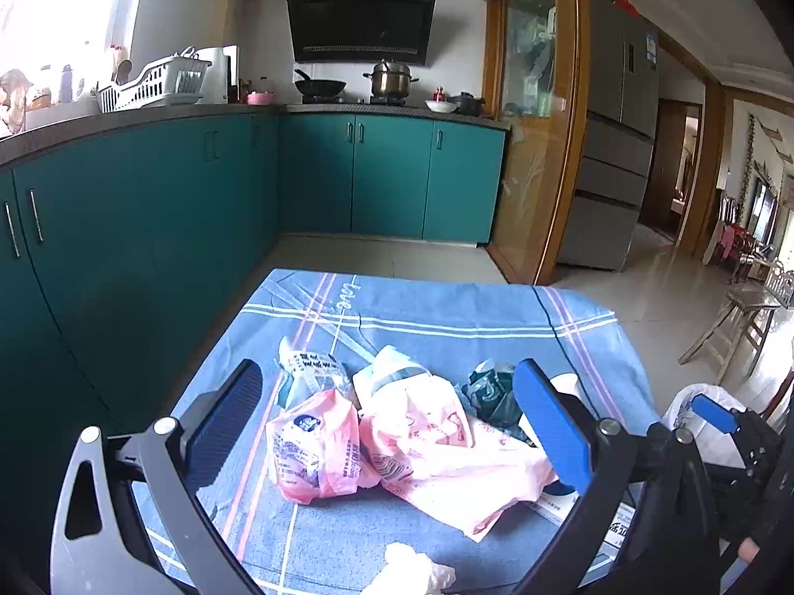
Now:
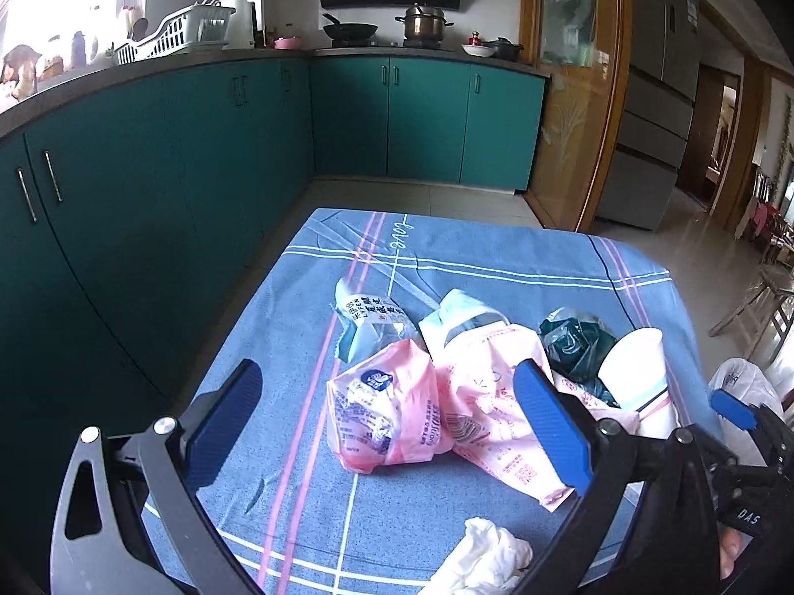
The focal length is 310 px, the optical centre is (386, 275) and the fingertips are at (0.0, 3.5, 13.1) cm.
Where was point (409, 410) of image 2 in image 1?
[332, 447]
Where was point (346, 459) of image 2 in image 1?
[285, 490]
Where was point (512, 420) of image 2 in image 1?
[427, 459]
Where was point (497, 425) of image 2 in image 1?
[417, 464]
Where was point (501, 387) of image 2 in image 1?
[415, 430]
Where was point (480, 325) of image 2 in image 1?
[406, 377]
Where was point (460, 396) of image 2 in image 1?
[382, 439]
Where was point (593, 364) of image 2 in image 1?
[513, 409]
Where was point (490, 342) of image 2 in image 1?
[406, 392]
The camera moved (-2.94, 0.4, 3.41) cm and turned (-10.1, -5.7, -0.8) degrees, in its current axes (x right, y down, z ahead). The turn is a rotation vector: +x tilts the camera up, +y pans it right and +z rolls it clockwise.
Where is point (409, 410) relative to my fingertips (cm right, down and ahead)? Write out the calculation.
In image 1: (332, 447)
Lens distortion: too large to triangulate
Depth ≈ 15.1 cm
Right of the camera ≈ 1.2 cm
Down from the camera ≈ 7.1 cm
From the fingertips = (right, down, depth) − fingertips = (1.2, 7.1, 15.1) − (0.0, 3.5, 13.1) = (1.2, 3.6, 2.0) cm
Would closing now pinch that exact spot? no
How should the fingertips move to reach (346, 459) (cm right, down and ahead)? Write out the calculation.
In image 1: (285, 490)
Lens distortion: too large to triangulate
Depth ≈ 15.6 cm
Right of the camera ≈ -2.3 cm
Down from the camera ≈ 10.7 cm
From the fingertips = (right, down, depth) − fingertips = (-2.3, 10.7, 15.6) − (0.0, 3.5, 13.1) = (-2.3, 7.2, 2.5) cm
Would closing now pinch that exact spot? no
